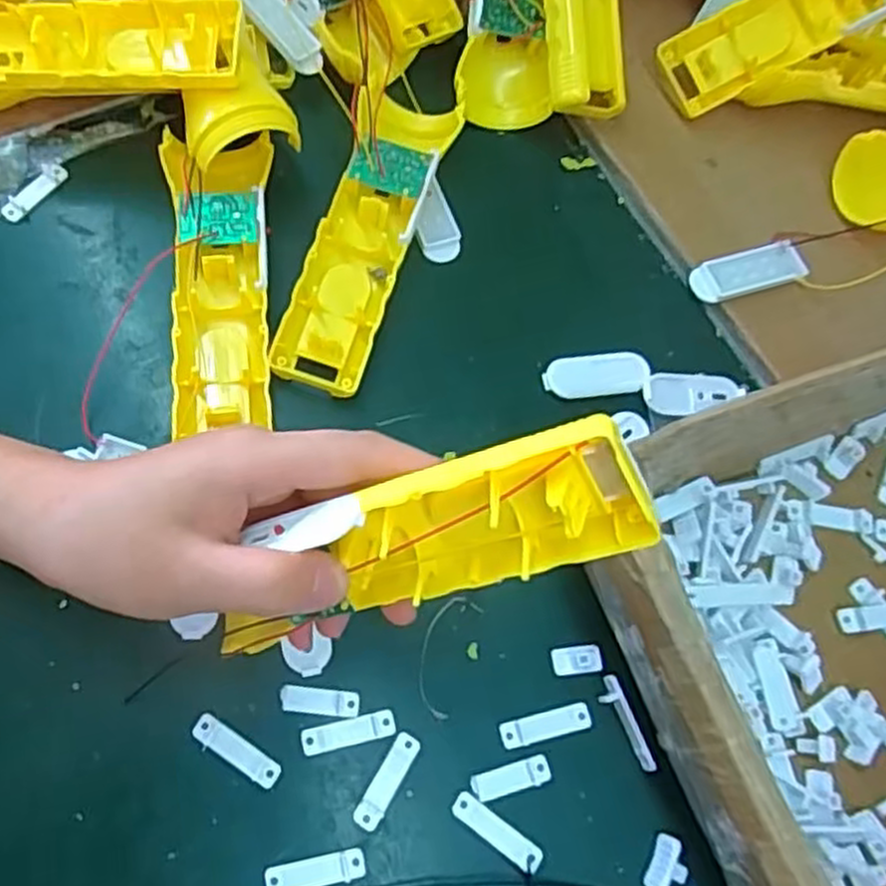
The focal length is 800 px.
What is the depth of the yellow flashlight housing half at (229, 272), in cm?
36.7
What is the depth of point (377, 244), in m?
0.365
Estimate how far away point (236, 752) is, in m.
0.306
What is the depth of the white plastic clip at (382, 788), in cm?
30.8
